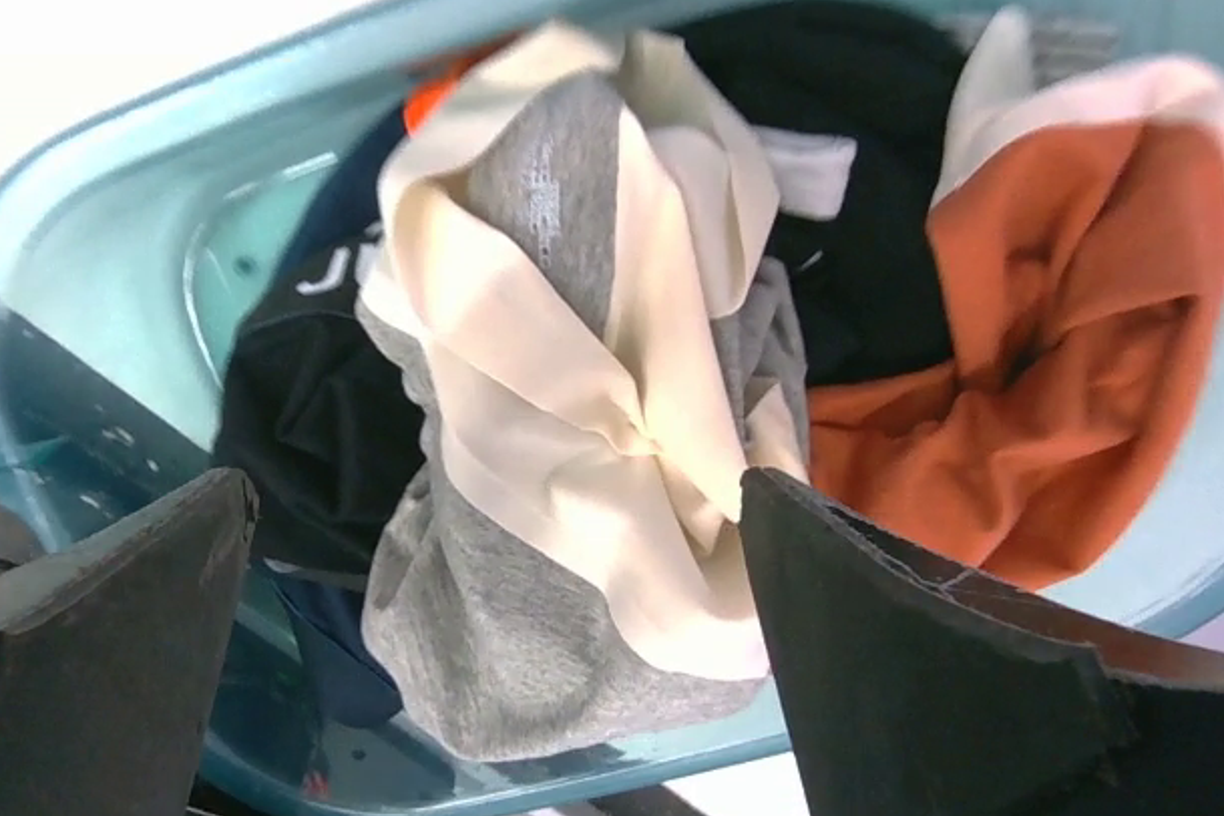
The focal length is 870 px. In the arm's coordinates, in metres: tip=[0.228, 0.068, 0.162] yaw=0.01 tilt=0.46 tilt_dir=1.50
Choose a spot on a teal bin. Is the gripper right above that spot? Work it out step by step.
Teal bin: pixel (129, 232)
Spot straight below the gripper: (484, 375)
Gap right in the picture: about -0.116 m
Gap up in the picture: about 0.003 m
Picture right, in the arm's axes = (cos(yaw), sin(yaw)) = (cos(0.01), sin(0.01)) = (1.000, 0.010)
Picture up, in the arm's axes = (-sin(yaw), cos(yaw)) = (-0.010, 1.000)
Move = gap right * picture right + gap up * picture up = -0.116 * (1.000, 0.010) + 0.003 * (-0.010, 1.000) = (-0.116, 0.002) m
Goal = tip + move = (0.228, 0.068) + (-0.116, 0.002) = (0.112, 0.070) m
Length of the move = sqrt((-0.116)^2 + 0.002^2) = 0.116 m
Lined up (within 0.02 m)? 0.116 >= 0.02, so no
